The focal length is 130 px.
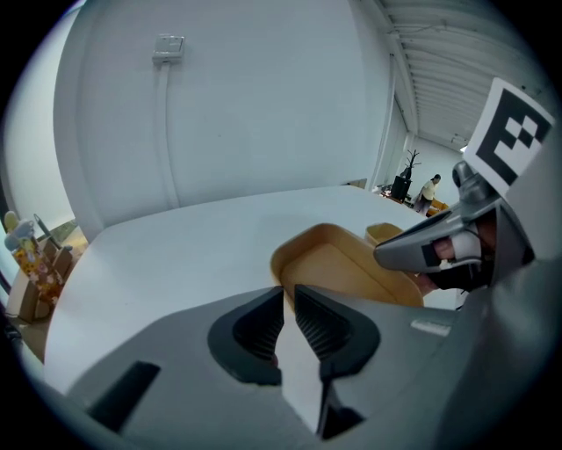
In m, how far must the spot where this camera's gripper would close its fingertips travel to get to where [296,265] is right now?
0.06

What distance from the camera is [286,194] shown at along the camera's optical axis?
19.59 inches

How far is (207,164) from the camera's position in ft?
1.24

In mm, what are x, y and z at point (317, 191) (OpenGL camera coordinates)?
(148, 144, -567)

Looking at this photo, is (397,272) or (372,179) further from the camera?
(372,179)

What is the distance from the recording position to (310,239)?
179mm

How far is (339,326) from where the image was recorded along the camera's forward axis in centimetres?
5.9

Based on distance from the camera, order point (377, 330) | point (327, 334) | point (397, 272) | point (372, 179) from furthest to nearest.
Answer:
point (372, 179) > point (397, 272) > point (327, 334) > point (377, 330)

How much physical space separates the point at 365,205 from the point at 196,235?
22.62 inches

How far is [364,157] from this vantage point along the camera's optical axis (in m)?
1.04

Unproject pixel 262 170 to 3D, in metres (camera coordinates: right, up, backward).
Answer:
(-0.085, 0.212, -0.509)

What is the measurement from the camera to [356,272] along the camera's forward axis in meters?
0.16

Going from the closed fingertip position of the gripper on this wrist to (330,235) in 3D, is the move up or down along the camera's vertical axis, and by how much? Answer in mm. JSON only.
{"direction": "up", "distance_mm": 37}

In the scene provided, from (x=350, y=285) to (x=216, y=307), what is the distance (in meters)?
0.15

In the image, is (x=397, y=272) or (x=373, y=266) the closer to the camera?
(x=397, y=272)

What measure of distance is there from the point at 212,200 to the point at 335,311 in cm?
49.3

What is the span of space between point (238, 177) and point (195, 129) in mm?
218

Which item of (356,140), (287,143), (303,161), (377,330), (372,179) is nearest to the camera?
(377,330)

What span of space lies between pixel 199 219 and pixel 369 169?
1.55 m

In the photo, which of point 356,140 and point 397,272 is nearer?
point 397,272

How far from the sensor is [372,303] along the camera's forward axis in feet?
0.22

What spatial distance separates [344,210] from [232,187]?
0.41 metres

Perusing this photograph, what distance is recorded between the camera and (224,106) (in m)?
0.32

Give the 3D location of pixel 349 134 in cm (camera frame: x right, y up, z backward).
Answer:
(44.1, 60.2, -74.5)

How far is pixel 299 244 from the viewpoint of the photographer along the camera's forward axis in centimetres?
17.3

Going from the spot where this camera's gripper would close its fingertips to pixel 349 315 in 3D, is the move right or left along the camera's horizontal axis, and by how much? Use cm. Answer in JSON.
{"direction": "right", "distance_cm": 2.7}

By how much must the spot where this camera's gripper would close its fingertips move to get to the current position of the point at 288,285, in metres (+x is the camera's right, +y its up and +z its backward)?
(-0.003, -0.022, -0.042)
